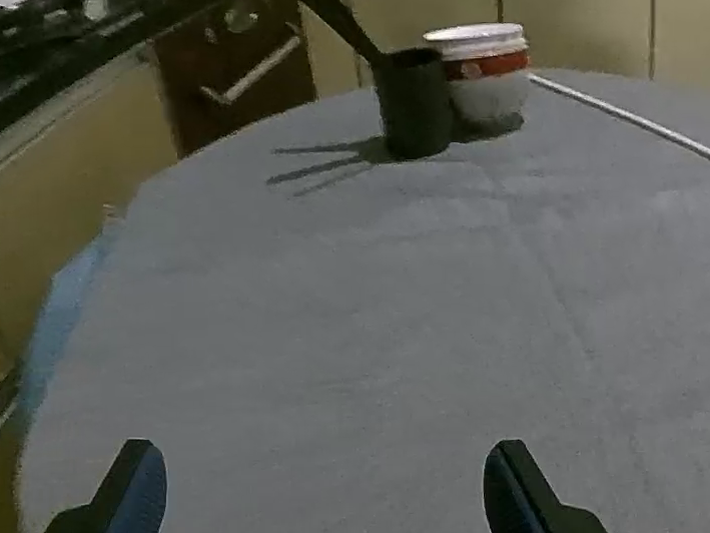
Prompt: Is the dark cup more than 3.8 cm in width? (yes/no)
Response: yes

Prompt: How far off is the dark cup from whoever took this picture (centimetres)? Reply in plain English.
Response: It's about 60.3 cm away.

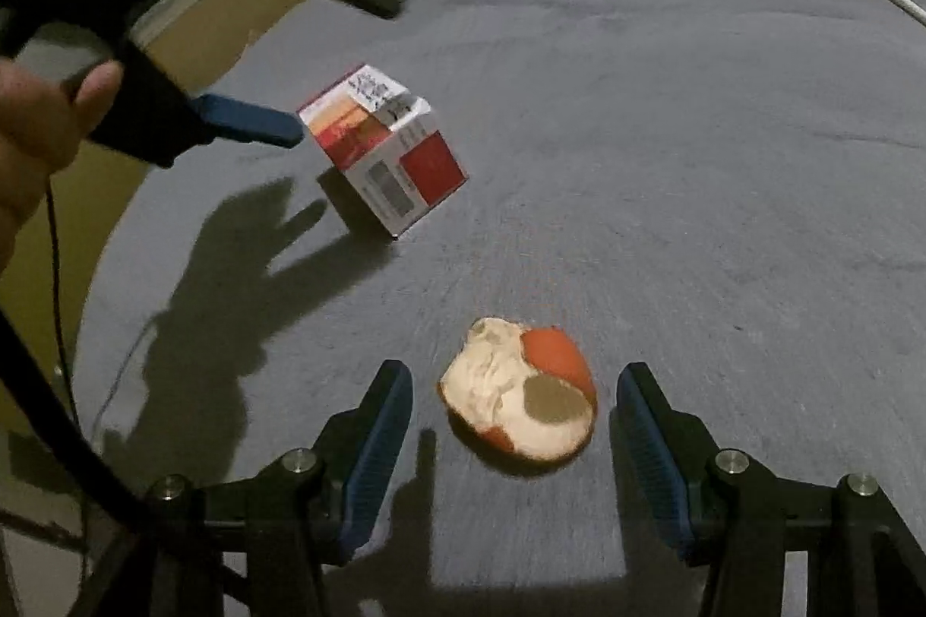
Prompt: Is the small box more than 2 cm in width? (yes/no)
Response: yes

Prompt: How far off is the small box from whoever took this picture (centimetres)? Reply in plain English.
Response: It's about 17.8 cm away.

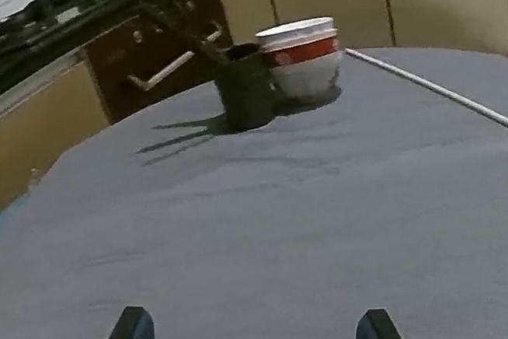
Prompt: How far off is the long white stick from whoever took this picture (centimetres)? Reply in plain English.
Response: It's about 52.1 cm away.

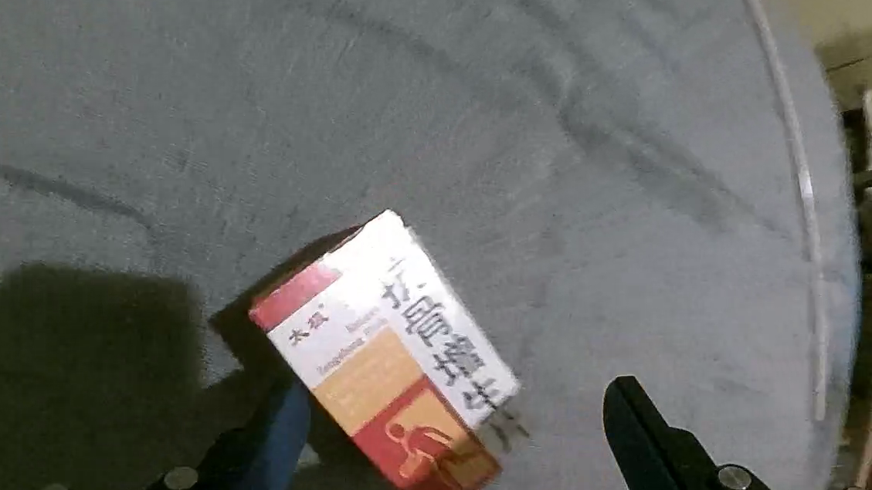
Prompt: How far off is the small box from whoever took this picture (centimetres)? Reply in plain English.
Response: It's about 11.4 cm away.

